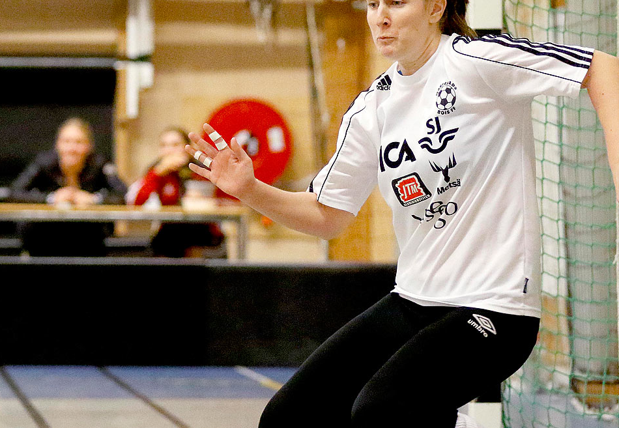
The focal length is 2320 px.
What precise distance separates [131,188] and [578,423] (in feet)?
24.4

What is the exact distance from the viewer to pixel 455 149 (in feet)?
18.6

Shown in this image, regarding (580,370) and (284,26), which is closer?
(580,370)

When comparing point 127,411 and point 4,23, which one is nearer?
point 127,411

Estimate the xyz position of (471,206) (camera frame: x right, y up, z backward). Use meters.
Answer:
(0.40, 0.02, -5.69)

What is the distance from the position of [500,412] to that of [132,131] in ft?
54.0

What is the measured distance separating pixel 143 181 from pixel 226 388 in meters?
3.98

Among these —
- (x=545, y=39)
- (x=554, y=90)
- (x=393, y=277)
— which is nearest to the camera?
(x=554, y=90)

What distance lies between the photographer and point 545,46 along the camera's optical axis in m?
5.60

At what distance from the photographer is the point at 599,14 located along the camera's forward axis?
9174 mm

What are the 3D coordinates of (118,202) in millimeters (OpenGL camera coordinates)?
(-1322, 81, -16049)

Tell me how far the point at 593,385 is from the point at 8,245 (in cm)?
1023

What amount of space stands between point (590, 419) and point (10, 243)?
36.1ft

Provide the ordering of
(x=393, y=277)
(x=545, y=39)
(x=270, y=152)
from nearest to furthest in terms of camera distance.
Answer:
(x=545, y=39), (x=393, y=277), (x=270, y=152)

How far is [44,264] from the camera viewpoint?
48.2ft

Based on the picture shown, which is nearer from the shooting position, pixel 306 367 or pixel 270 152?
pixel 306 367

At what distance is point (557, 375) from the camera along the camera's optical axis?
469 inches

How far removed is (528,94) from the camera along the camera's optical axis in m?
5.60

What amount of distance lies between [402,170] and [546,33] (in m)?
3.93

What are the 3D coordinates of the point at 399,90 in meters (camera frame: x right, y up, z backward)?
(0.23, 0.32, -5.96)

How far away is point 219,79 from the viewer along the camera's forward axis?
953 inches

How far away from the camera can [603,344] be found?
10.6 metres

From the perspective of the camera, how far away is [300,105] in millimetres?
24157
